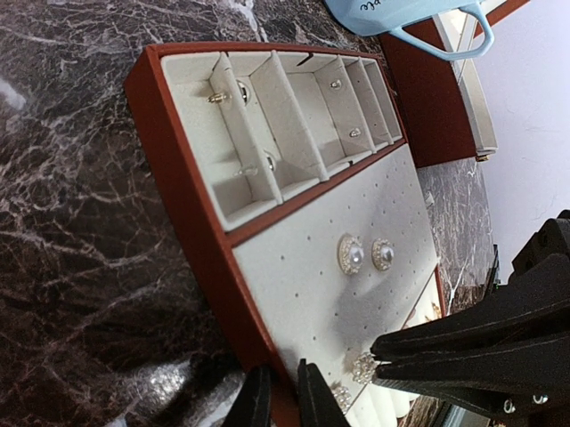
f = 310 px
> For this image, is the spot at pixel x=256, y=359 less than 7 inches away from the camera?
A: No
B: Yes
B
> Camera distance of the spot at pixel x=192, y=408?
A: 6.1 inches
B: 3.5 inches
B
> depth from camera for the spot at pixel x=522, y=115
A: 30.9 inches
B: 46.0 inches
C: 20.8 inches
C
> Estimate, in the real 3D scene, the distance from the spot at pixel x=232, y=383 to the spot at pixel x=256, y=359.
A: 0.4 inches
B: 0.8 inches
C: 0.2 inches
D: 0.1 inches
B
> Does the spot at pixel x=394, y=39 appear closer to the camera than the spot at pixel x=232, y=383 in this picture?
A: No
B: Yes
A
